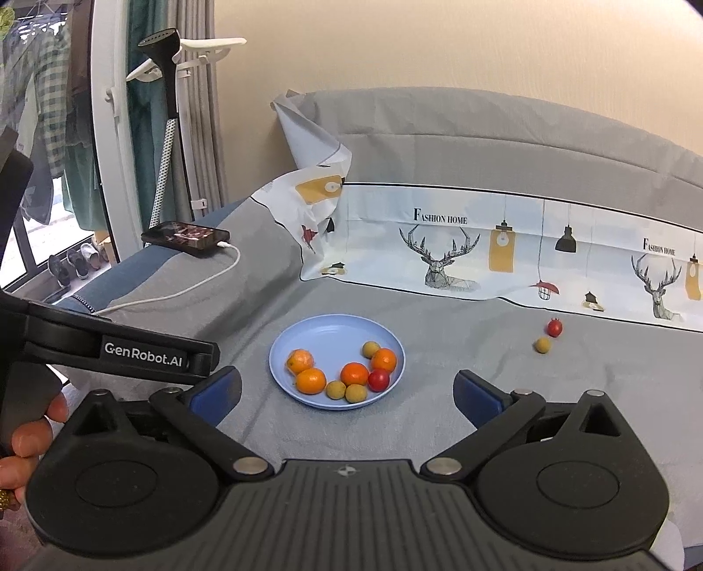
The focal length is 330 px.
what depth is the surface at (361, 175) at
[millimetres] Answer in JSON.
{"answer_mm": 758}
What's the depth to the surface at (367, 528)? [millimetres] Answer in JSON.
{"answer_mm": 42}
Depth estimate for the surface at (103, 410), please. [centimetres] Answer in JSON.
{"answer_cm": 7.0}
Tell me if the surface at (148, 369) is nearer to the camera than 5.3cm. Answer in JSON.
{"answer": false}
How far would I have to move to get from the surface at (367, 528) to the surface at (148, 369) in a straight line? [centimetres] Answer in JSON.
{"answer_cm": 12.3}
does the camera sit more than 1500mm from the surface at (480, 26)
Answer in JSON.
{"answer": false}
